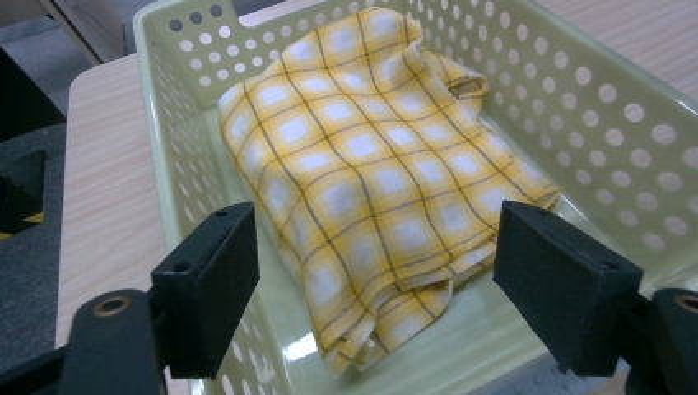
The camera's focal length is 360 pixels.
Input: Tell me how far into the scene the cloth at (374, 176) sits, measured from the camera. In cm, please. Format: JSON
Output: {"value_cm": 18.1}
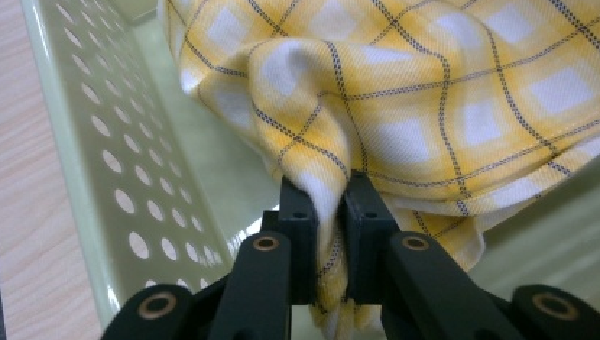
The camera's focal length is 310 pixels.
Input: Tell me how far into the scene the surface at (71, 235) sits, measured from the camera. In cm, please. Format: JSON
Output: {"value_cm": 16.8}
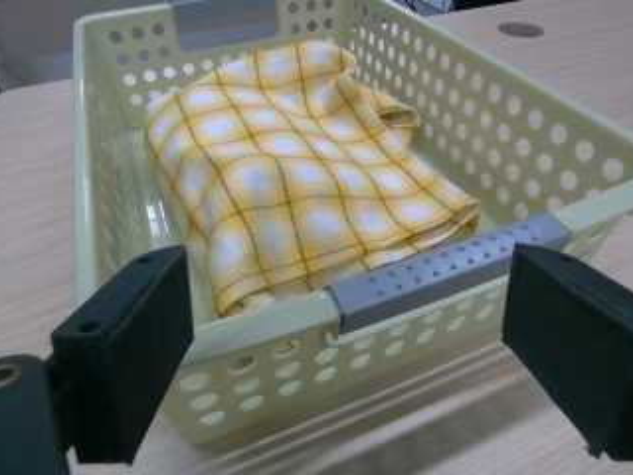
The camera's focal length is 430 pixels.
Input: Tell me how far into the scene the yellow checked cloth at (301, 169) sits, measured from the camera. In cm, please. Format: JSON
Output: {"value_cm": 21.9}
